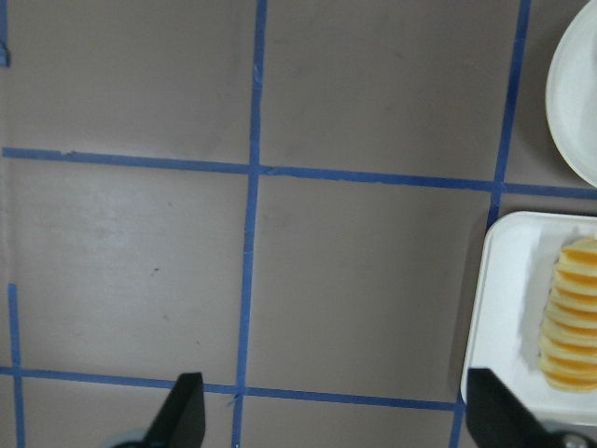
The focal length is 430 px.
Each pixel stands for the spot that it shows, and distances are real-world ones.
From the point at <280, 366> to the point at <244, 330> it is 55 mm.
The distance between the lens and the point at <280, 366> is 466 mm.
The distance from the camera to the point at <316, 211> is 433 mm.
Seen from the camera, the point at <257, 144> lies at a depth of 422 mm.
